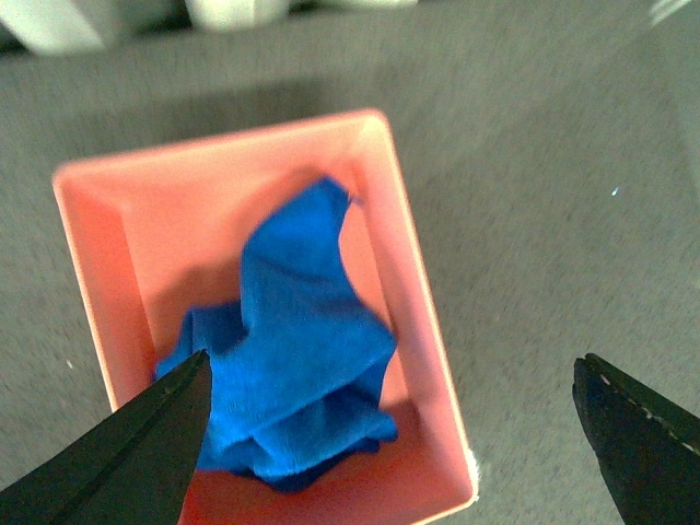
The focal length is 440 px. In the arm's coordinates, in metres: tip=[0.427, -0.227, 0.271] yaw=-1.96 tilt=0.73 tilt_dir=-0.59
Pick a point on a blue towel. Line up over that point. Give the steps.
Blue towel: at (293, 362)
Where the gripper would land: (306, 355)
Gap right in the image ≈ -0.009 m
Gap up in the image ≈ -0.005 m
Image right, in the arm's axes = (cos(yaw), sin(yaw)) = (cos(-1.96), sin(-1.96)) = (-0.379, -0.925)
Image up, in the arm's axes = (-sin(yaw), cos(yaw)) = (0.925, -0.379)
Move = gap right × image right + gap up × image up = -0.009 × (-0.379, -0.925) + (-0.005) × (0.925, -0.379) = (-0.001, 0.010) m
Goal = tip + move = (0.427, -0.227) + (-0.001, 0.010) = (0.426, -0.217) m
Distance to move = √((-0.001)² + 0.010²) = 0.010 m
Lined up to begin with (within 0.02 m)? 0.010 < 0.02, so yes
